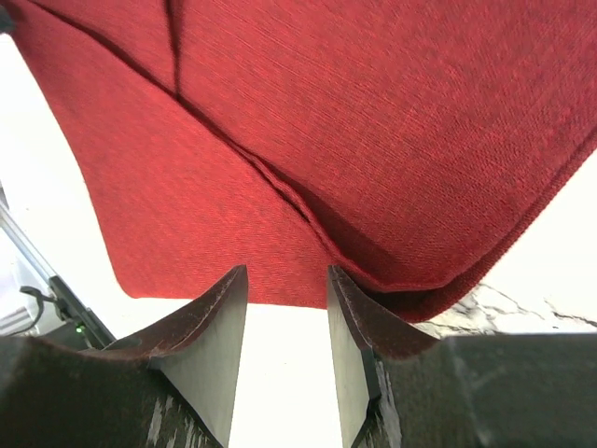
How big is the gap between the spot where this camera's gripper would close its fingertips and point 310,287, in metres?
0.042

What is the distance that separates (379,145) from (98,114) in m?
0.194

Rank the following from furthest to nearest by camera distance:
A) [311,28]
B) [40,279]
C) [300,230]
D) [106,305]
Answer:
[40,279], [106,305], [300,230], [311,28]

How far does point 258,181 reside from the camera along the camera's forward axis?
0.184m

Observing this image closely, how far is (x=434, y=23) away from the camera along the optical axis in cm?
11.1

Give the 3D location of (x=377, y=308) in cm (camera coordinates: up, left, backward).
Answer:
(-2.2, -2.0, -9.8)

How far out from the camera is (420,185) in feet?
0.439

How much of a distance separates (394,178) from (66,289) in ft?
1.674

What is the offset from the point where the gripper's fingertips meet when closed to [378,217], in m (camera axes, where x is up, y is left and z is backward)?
(0.023, -0.037, 0.000)

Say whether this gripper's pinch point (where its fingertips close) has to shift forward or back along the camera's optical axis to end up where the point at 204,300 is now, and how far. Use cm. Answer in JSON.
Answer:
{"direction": "back", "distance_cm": 4.4}

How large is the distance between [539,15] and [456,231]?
6.7cm

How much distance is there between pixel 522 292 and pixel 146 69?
21.2cm

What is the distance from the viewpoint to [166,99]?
0.203 meters

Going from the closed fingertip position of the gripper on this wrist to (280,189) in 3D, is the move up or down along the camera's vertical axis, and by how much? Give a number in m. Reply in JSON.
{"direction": "up", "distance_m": 0.037}

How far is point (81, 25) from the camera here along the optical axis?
214mm

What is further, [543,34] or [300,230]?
[300,230]

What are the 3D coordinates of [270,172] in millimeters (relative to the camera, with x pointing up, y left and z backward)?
(26, 15, -177)

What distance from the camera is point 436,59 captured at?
0.373 feet

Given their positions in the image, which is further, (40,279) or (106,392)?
(40,279)

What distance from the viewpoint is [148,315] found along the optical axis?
1.129 ft

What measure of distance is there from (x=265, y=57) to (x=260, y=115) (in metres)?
0.025

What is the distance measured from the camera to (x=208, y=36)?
0.169 m

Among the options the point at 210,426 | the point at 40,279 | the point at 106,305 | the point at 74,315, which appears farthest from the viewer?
the point at 40,279

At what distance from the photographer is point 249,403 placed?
282 mm

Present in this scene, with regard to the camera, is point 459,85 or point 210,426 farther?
point 459,85

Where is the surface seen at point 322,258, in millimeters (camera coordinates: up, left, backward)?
(-15, -10, -175)

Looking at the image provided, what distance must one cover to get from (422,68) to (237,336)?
0.349 feet
